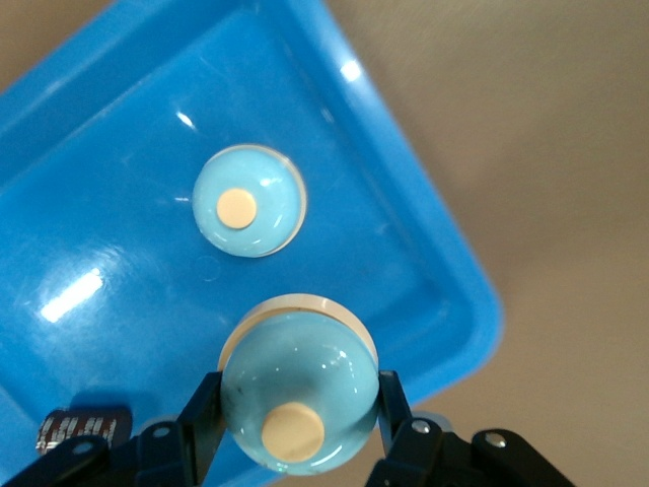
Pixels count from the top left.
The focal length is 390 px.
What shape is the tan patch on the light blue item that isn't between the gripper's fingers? The tan patch is round.
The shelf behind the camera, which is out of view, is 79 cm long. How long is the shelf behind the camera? The shelf behind the camera is 79 cm long.
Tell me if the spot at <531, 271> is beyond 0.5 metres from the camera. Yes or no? No.
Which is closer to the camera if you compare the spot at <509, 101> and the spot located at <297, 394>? The spot located at <297, 394>.
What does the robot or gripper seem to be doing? It seems to be gripping or lifting one of the light blue rounded objects over the tray.
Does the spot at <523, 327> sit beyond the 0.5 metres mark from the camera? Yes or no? No.
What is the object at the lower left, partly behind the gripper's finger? It is a small dark item with pale lettering on it.
